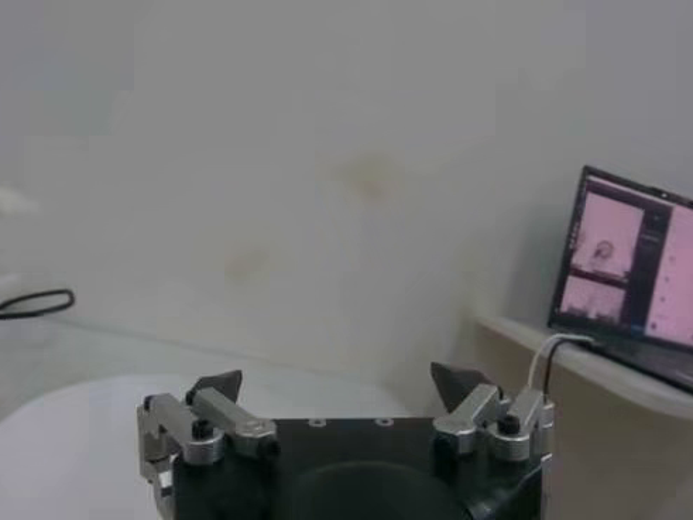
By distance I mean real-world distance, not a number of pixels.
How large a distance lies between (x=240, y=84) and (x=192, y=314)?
353mm

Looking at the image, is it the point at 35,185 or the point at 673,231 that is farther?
the point at 673,231

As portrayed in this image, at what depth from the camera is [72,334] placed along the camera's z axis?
0.61 meters

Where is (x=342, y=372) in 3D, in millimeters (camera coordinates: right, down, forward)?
(-8, 183, 755)

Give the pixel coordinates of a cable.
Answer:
(20, 303)

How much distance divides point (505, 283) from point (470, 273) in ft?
0.22

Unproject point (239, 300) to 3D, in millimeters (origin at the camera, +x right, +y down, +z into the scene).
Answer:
(-167, 62, 711)

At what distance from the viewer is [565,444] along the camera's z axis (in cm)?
87.3

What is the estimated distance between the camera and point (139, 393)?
45.6 centimetres

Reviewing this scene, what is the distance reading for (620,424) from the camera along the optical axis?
0.90m

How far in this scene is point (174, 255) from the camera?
68.4 centimetres

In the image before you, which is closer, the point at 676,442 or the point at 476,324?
the point at 476,324

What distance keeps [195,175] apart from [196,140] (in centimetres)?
5.2

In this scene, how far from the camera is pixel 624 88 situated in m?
0.83

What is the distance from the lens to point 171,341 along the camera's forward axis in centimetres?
68.6

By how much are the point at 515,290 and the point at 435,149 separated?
0.28 metres

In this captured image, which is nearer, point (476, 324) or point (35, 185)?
point (35, 185)

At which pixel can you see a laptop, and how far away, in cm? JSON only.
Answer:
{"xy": [654, 270], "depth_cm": 77.8}

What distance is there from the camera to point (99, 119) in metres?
0.65
